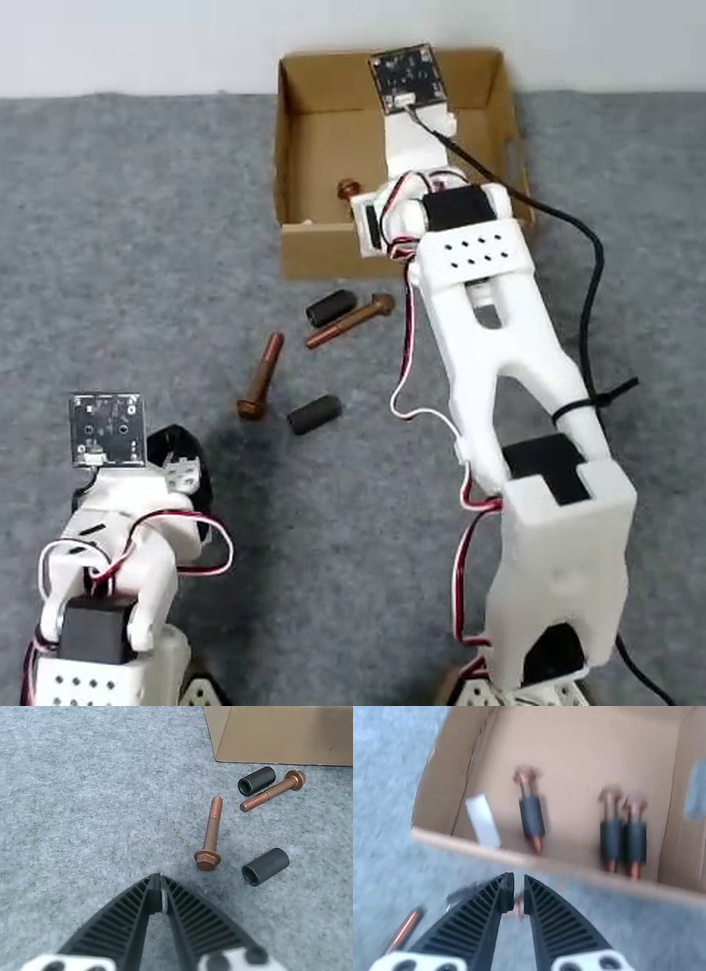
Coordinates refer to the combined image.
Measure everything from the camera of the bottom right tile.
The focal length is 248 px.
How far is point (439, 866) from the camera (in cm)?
21.5
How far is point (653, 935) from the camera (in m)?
0.204
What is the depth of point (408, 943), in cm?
20.3
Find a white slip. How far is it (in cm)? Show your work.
Location: (482, 820)
Edge pixels: (472, 826), (493, 819)
Size in the image = sqrt((493 - 472)**2 + (826 - 819)**2) = 22 px
Physical size ~ 1.9 cm
Distance from the camera = focal length * physical size / size in the image = 248 * 1.9 / 22 = 21.4 cm
